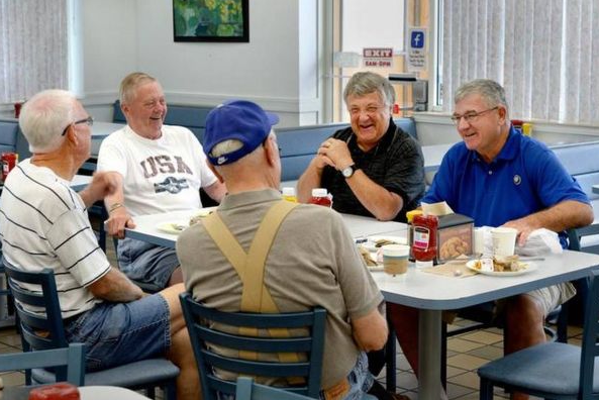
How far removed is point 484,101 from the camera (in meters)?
4.09

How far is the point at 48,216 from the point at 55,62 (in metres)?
6.72

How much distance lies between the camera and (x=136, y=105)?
187 inches

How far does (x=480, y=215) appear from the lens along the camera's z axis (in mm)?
4168

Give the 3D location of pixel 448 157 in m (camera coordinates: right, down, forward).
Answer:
(0.61, -0.18, 4.29)

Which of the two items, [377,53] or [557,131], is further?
[377,53]

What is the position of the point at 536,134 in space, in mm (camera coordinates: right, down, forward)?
(1681, -461, 7399)

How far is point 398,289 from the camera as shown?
3.16 meters

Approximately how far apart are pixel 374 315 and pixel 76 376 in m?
0.78

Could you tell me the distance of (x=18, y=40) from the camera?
9.42 meters

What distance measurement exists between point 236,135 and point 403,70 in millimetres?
5873

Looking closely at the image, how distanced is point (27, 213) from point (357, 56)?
18.7 ft

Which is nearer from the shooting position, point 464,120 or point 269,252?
point 269,252

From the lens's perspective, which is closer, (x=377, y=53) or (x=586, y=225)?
(x=586, y=225)

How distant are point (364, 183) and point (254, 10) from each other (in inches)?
203

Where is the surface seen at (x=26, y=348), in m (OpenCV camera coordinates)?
(-1.04, 0.57, 4.00)

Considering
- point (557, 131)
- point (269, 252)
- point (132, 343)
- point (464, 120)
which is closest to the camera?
point (269, 252)

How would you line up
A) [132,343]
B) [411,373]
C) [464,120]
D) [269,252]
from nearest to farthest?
[269,252], [132,343], [464,120], [411,373]

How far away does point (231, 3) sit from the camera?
30.6 feet

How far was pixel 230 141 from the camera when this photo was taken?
2.76 meters

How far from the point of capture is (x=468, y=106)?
4109mm

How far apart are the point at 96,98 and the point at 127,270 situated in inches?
226

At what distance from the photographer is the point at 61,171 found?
3.56m
